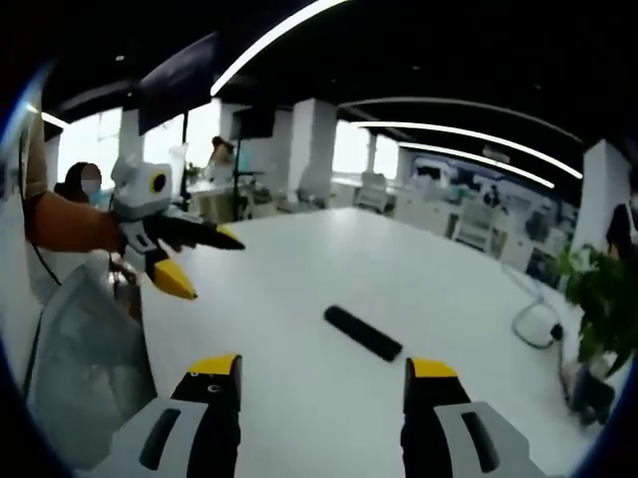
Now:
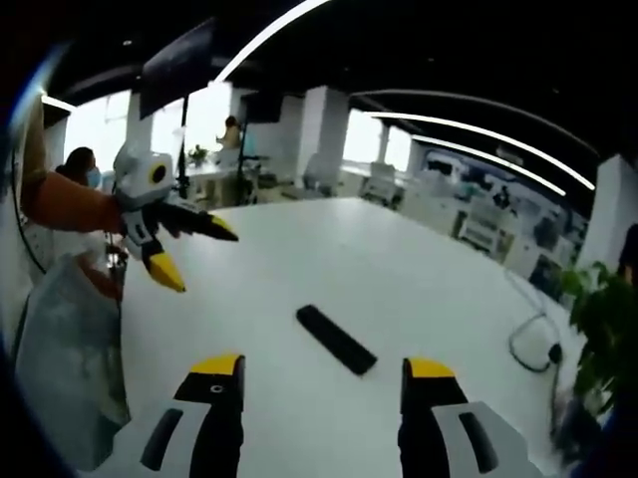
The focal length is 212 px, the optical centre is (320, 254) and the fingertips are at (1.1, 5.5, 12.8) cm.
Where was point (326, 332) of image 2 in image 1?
[354, 327]
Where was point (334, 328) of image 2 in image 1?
[360, 323]
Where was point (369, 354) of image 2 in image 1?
[395, 343]
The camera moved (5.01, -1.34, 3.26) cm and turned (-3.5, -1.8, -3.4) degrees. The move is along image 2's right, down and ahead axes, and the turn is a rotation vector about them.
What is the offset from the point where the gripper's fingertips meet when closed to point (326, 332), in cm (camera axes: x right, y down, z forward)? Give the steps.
Match in image 1: (354, 327)
Lens distortion: small
Without the rotation = (354, 327) rotated by (3.5, 1.8, 3.4) degrees = (356, 315)
Disparity in x = 356 − 326 = 30 px
Pixels from centre = 356 − 320 = 36 px
Depth = (focal length × move right − pixels from centre × move ahead) / disparity = (212 × 5.01 − 36 × 3.26) / 30 = (1062.12 − 117.36) / 30 = 944.76 / 30 = 31.5 cm
Right of the camera ≈ 0.9 cm
Down from the camera ≈ 12.1 cm
Offset = (right, down, depth) − fingertips = (0.9, 12.1, 31.5) − (1.1, 5.5, 12.8) = (-0.2, 6.6, 18.7) cm
Would the fingertips close on that exact spot? no
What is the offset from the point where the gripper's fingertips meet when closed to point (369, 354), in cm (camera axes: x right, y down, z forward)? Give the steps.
Match in image 1: (395, 343)
Lens distortion: too large to triangulate
Estimated depth ≈ 27.4 cm
Right of the camera ≈ 7.0 cm
Down from the camera ≈ 14.4 cm
Offset = (right, down, depth) − fingertips = (7.0, 14.4, 27.4) − (1.1, 5.5, 12.8) = (5.9, 8.9, 14.6) cm
Would the fingertips close on that exact spot? no
